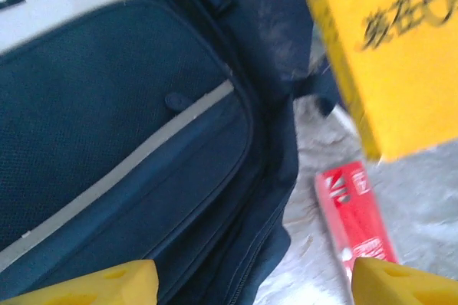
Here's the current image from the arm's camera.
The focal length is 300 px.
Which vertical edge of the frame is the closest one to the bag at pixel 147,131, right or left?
left

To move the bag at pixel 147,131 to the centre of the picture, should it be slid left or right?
right

